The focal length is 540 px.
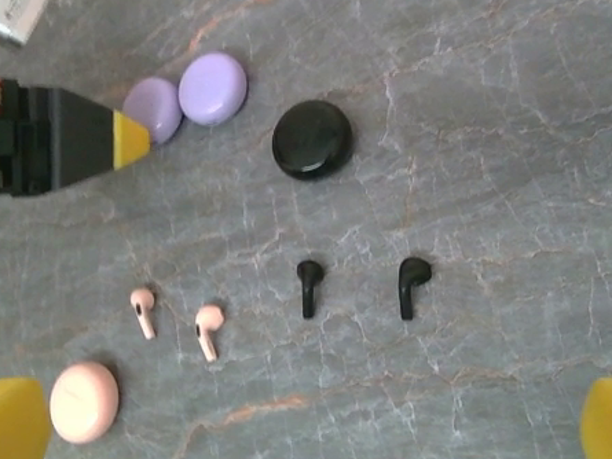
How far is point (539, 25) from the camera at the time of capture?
0.912 ft

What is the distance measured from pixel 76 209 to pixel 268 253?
0.175 metres

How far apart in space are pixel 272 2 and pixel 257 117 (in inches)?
3.35

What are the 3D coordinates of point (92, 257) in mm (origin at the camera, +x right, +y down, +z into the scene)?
(-154, 20, 390)

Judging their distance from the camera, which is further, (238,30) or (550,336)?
(238,30)

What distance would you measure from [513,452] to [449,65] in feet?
0.658

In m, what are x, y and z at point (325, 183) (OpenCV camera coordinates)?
(0.011, -0.027, 0.317)

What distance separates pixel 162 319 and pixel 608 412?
0.987 ft

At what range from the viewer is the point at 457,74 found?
0.293 m

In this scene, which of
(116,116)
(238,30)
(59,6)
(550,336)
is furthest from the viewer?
(59,6)

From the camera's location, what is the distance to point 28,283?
415 millimetres

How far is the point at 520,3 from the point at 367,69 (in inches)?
3.59

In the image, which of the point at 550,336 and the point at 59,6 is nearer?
the point at 550,336

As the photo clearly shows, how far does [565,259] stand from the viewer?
25.3cm

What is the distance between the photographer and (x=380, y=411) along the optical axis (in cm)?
27.8

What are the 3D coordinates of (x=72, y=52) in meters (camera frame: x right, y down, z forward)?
(-0.199, -0.150, 0.449)

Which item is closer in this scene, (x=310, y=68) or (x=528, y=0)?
(x=528, y=0)

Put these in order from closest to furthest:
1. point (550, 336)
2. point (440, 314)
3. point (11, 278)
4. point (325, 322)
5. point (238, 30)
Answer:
point (550, 336) → point (440, 314) → point (325, 322) → point (238, 30) → point (11, 278)

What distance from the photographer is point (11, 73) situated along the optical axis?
0.482 meters

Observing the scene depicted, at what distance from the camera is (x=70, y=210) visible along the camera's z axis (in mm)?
410

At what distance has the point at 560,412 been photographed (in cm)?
24.2

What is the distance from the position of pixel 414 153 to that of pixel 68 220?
26.9cm

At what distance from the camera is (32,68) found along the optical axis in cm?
47.0
